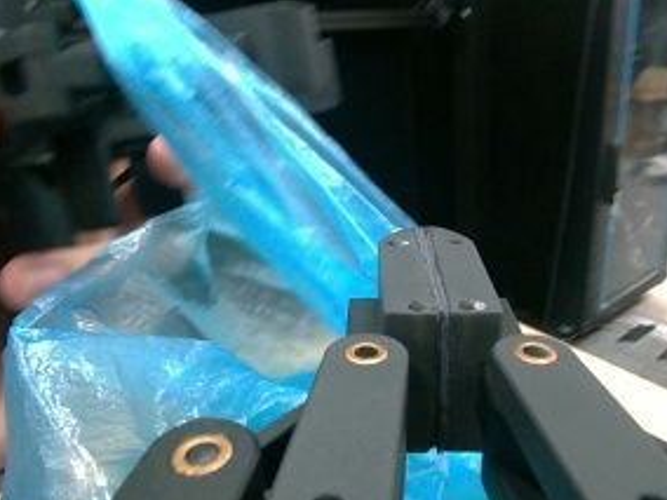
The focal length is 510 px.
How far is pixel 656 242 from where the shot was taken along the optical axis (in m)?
1.829

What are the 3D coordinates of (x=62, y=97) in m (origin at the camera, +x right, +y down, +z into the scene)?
(-0.063, -0.036, 0.124)

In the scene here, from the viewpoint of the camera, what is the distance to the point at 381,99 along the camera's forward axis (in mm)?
1333

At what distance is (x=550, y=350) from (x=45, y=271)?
0.498ft

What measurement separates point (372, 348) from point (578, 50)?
138.7 cm

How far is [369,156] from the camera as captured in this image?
4.476 ft

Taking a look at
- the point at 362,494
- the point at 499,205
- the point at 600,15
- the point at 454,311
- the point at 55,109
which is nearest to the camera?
the point at 362,494

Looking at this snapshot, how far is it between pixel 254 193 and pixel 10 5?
133 millimetres

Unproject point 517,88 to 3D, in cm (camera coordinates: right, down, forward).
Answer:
(50.3, -44.2, 134.2)

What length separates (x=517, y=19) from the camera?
1.268 meters

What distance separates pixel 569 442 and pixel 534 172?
1.492 m

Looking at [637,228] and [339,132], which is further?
[637,228]

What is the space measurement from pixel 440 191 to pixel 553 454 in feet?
5.036

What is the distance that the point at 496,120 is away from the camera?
4.658 feet

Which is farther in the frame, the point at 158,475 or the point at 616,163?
the point at 616,163

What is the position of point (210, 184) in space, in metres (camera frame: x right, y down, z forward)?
(-0.027, -0.014, 0.114)

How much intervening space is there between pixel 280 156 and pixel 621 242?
184.1 cm

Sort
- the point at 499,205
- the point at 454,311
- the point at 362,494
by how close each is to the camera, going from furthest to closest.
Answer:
the point at 499,205, the point at 454,311, the point at 362,494

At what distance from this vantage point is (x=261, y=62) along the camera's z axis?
13.5 centimetres

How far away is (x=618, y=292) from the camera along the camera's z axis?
1.753 meters

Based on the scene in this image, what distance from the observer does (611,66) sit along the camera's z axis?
1.273 meters

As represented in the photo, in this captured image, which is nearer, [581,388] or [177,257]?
[581,388]

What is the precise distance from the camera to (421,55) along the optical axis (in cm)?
135.4
